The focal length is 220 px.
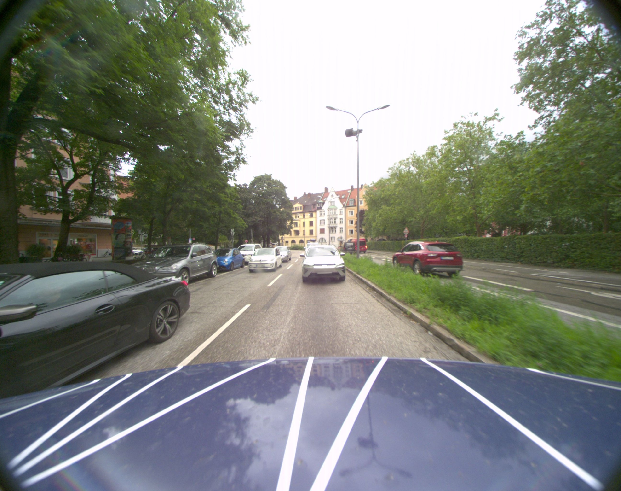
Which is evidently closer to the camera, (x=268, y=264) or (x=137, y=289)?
(x=137, y=289)

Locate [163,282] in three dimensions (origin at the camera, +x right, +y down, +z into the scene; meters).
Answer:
(-3.03, 0.72, 4.47)

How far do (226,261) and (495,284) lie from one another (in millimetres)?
13721

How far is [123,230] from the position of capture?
1867 cm

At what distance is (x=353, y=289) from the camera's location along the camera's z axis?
8.12m

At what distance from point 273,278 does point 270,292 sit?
326 centimetres

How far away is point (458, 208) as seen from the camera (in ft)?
83.2

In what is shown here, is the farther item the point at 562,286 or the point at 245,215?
the point at 245,215

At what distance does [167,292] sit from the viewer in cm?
387

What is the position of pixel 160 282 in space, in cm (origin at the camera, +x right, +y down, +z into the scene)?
(-310, 70, 446)

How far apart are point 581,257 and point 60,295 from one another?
18411 mm

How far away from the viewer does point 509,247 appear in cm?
1492

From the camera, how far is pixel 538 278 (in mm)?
9916

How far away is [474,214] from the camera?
75.6ft

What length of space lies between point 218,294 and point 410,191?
106 ft

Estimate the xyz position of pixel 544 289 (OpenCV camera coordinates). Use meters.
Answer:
(8.59, 1.55, 8.05)

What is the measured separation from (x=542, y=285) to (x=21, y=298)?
1391 centimetres

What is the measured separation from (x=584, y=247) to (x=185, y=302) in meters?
17.2

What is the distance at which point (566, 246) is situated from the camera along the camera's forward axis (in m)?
11.5

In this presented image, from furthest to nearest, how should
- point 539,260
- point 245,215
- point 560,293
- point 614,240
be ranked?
point 245,215
point 539,260
point 614,240
point 560,293

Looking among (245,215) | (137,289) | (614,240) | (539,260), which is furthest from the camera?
(245,215)

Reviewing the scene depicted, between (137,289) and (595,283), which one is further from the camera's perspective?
(595,283)

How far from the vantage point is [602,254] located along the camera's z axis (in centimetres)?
1012
